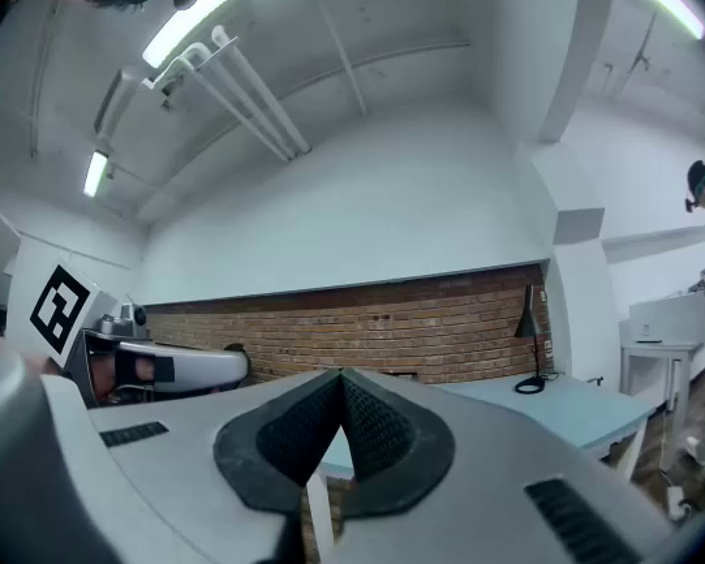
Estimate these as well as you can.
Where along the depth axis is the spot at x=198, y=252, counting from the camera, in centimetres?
About 193.6 centimetres.
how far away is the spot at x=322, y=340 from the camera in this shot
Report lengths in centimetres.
Around 139.5 centimetres.
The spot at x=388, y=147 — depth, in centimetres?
The depth is 138.0 centimetres.
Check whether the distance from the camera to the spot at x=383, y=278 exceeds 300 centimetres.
No.
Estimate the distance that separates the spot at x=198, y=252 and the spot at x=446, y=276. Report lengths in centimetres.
255.8 centimetres
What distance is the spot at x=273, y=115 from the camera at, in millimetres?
1350 millimetres, roughly.
